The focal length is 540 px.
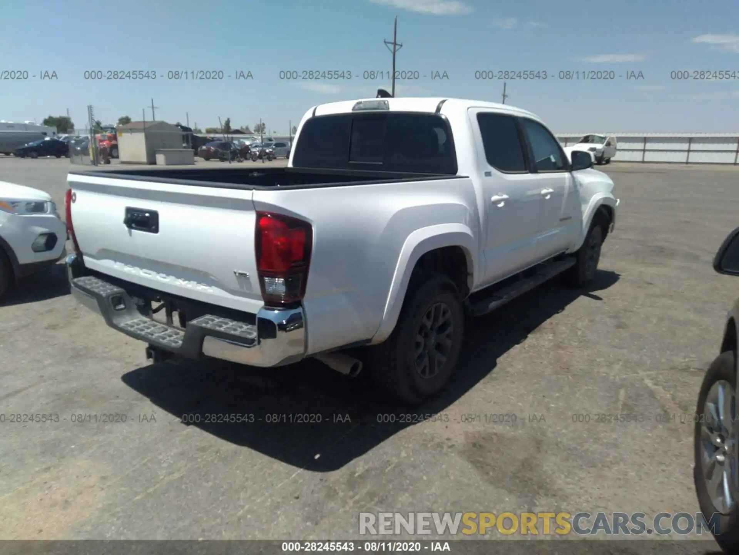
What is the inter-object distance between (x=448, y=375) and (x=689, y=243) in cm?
781

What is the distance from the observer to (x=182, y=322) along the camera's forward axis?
133 inches

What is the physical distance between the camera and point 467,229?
381cm

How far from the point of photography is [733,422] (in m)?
2.31

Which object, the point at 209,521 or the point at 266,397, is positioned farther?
the point at 266,397

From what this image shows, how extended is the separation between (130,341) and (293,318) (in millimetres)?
2845

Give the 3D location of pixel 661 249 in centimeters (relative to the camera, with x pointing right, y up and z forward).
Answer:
(491, 46, 907)

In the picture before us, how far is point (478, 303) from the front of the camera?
438 cm

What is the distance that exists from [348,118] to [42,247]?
377cm

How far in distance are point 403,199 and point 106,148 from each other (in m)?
34.3

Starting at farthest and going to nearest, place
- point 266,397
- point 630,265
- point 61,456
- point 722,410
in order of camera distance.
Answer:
point 630,265 > point 266,397 > point 61,456 > point 722,410

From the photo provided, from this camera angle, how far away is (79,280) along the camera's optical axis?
3736 millimetres

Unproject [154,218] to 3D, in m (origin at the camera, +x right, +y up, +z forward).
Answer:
(-1.24, 0.34, 3.12)

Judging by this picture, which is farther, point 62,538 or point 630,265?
point 630,265

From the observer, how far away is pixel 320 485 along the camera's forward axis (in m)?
2.90

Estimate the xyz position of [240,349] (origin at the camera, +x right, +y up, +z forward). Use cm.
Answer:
(-66, -37, 277)

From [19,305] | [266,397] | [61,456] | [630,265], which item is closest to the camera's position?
[61,456]

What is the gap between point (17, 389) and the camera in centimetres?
394

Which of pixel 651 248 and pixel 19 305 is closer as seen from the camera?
pixel 19 305

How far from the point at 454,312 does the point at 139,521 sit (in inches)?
91.9

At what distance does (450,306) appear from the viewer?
3832mm

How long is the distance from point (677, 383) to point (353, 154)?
10.5 feet

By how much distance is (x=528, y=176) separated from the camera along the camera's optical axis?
480cm
